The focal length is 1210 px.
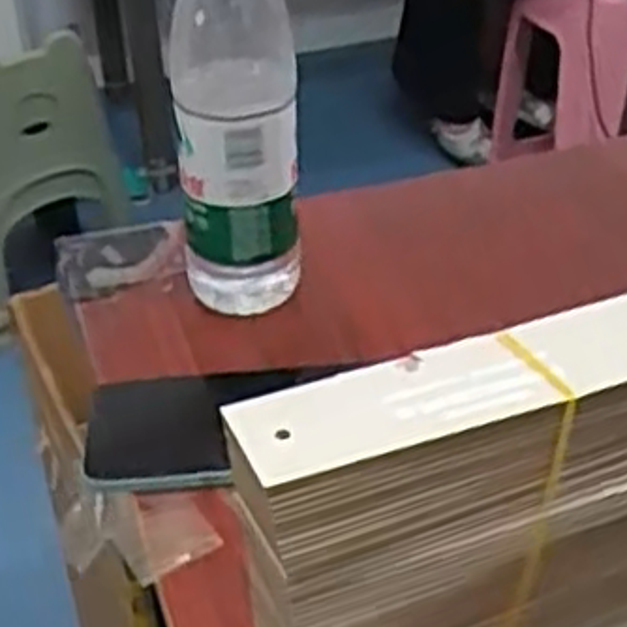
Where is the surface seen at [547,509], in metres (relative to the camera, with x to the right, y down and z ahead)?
(0.061, 0.051, 0.321)

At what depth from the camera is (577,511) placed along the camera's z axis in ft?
1.066

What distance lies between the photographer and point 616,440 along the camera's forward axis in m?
0.321

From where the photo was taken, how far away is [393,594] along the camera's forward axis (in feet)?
1.031

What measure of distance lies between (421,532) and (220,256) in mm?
371

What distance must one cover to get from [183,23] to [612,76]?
4.241 ft

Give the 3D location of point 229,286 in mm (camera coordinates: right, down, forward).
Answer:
(-46, -15, 671)

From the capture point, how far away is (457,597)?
0.324 m

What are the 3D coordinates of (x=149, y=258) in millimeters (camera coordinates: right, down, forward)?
(-98, -33, 721)

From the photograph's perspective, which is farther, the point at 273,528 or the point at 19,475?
the point at 19,475

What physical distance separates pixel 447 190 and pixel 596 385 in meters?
0.492

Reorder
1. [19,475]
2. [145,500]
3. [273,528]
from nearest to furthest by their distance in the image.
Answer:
[273,528]
[145,500]
[19,475]

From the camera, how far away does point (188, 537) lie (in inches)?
21.37

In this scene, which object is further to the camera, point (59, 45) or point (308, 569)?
point (59, 45)

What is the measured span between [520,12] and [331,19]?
2.885 ft

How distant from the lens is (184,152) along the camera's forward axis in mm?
627

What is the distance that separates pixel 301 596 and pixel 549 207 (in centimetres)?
52.8

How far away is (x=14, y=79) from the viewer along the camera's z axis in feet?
5.510

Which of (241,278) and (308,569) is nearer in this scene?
(308,569)

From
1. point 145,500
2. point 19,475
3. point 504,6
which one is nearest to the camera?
point 145,500

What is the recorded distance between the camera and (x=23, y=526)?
149.9 cm

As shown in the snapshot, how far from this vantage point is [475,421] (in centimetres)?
29.8

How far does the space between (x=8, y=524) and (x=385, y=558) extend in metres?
1.286
